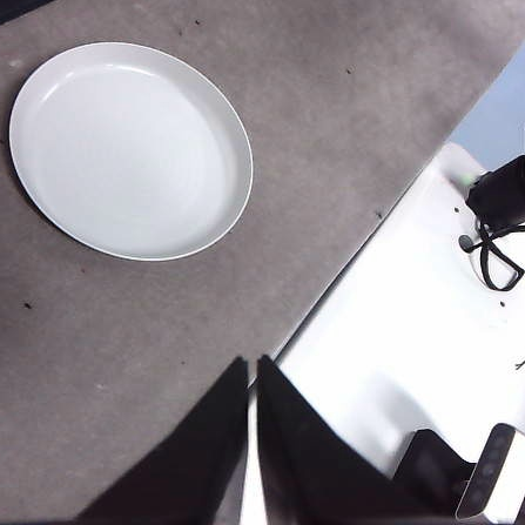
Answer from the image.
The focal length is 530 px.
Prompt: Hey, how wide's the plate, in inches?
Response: 7.4 inches

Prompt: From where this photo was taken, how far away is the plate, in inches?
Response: 16.6 inches

